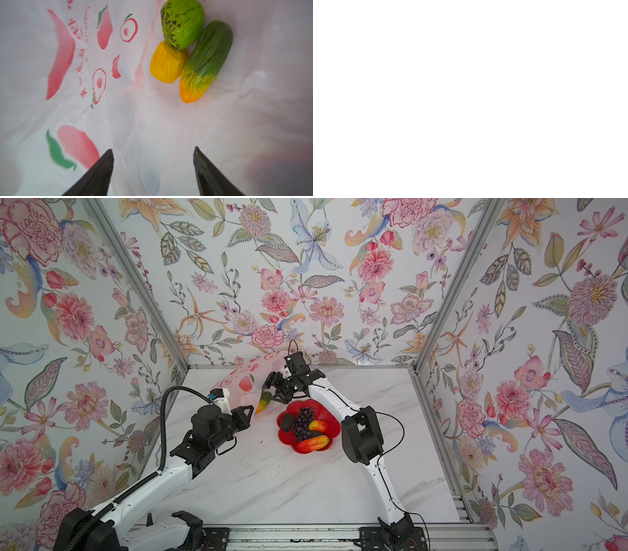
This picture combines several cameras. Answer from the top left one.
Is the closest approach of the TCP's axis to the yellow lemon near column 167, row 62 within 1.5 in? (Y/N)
N
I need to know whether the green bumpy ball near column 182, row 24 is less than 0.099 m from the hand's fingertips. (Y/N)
N
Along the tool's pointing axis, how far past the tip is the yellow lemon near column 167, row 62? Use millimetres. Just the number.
139
